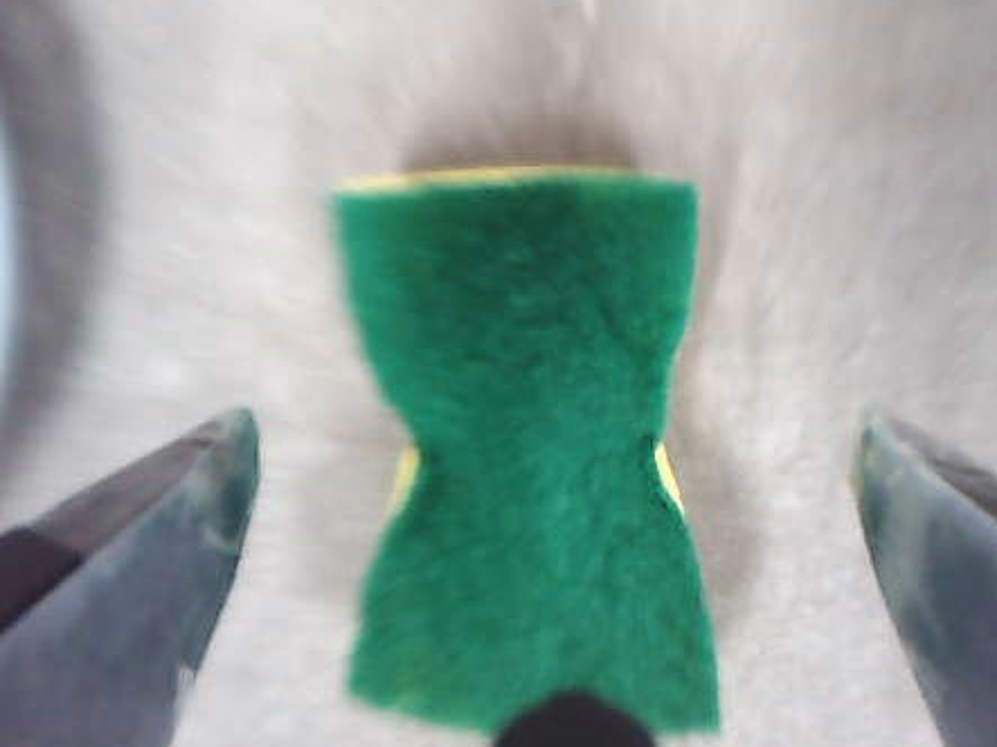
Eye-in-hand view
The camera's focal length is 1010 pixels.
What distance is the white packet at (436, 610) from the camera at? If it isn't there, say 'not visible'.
not visible
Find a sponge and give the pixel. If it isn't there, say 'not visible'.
(525, 430)
